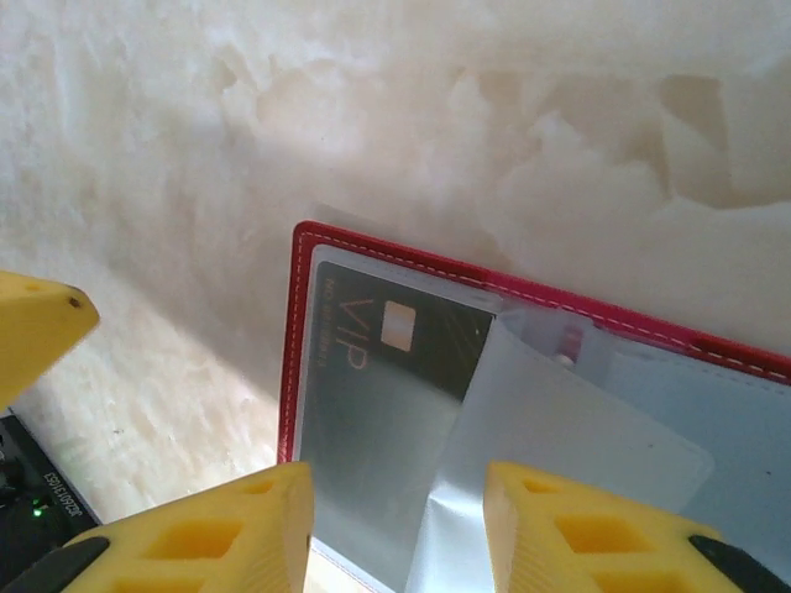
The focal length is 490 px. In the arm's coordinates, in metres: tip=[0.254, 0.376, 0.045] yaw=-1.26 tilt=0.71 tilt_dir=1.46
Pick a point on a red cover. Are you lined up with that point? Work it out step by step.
Red cover: pixel (635, 326)
Where the gripper would land, going straight down: (460, 441)
Offset right in the image ≈ 0.033 m
Offset up in the image ≈ 0.029 m
Image right, in the arm's axes = (cos(yaw), sin(yaw)) = (cos(-1.26), sin(-1.26)) = (0.306, -0.952)
Image up, in the arm's axes = (-sin(yaw), cos(yaw)) = (0.952, 0.306)
Move = offset right * image right + offset up * image up = 0.033 * (0.306, -0.952) + 0.029 * (0.952, 0.306) = (0.038, -0.023) m
Goal = tip + move = (0.254, 0.376) + (0.038, -0.023) = (0.292, 0.353) m
Length of the move = sqrt(0.038^2 + (-0.023)^2) = 0.044 m
Lined up (within 0.02 m)? 0.044 >= 0.02, so no
